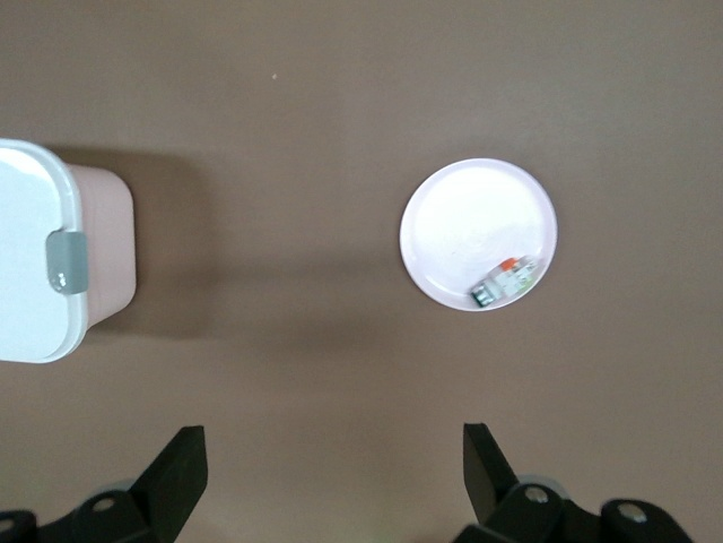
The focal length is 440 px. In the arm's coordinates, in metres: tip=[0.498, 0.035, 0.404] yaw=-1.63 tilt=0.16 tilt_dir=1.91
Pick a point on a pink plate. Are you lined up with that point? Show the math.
Pink plate: pixel (462, 221)
Where the gripper would land: (398, 264)
Gap right in the picture ≈ 0.078 m
Gap up in the picture ≈ 0.055 m
Picture right, in the arm's axes = (cos(yaw), sin(yaw)) = (cos(-1.63), sin(-1.63)) = (-0.059, -0.998)
Picture up, in the arm's axes = (-sin(yaw), cos(yaw)) = (0.998, -0.059)
Move = gap right × picture right + gap up × picture up = 0.078 × (-0.059, -0.998) + 0.055 × (0.998, -0.059) = (0.050, -0.081) m
Target = tip + move = (0.498, 0.035) + (0.050, -0.081) = (0.548, -0.046) m
Distance to move = √(0.050² + (-0.081)²) = 0.095 m
Lined up (within 0.02 m)? 0.095 ≥ 0.02, so no
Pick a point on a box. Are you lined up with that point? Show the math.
Box: pixel (34, 265)
Where the gripper would land: (398, 264)
Gap right in the picture ≈ -0.371 m
Gap up in the picture ≈ 0.019 m
Picture right, in the arm's axes = (cos(yaw), sin(yaw)) = (cos(-1.63), sin(-1.63)) = (-0.059, -0.998)
Picture up, in the arm's axes = (-sin(yaw), cos(yaw)) = (0.998, -0.059)
Move = gap right × picture right + gap up × picture up = -0.371 × (-0.059, -0.998) + 0.019 × (0.998, -0.059) = (0.041, 0.369) m
Target = tip + move = (0.498, 0.035) + (0.041, 0.369) = (0.539, 0.404) m
Distance to move = √(0.041² + 0.369²) = 0.371 m
Lined up (within 0.02 m)? 0.371 ≥ 0.02, so no
